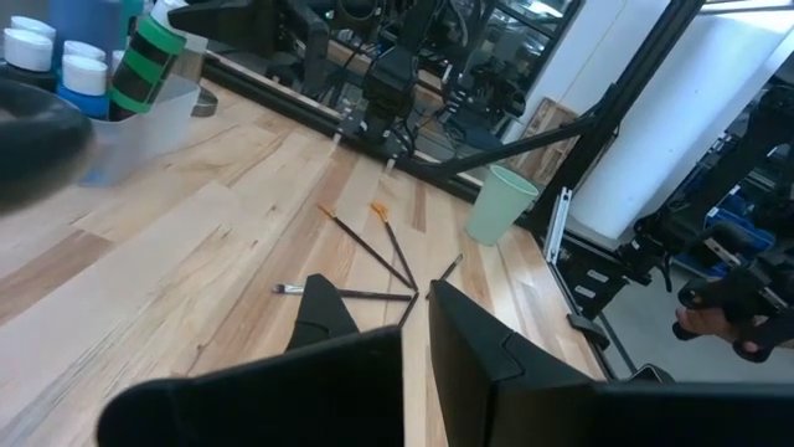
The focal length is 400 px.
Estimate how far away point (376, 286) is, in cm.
41.5
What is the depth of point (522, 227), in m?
0.796
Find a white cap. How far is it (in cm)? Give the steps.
Location: (29, 47)
Endpoints: (26, 69), (29, 31)
Size in the image = √((29 − 26)² + (69 − 31)²) = 38 px
Physical size ≈ 2.8 cm
Depth = focal length × physical size ÷ size in the image = 400 × 2.8 ÷ 38 = 29.5 cm
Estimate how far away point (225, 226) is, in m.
0.385
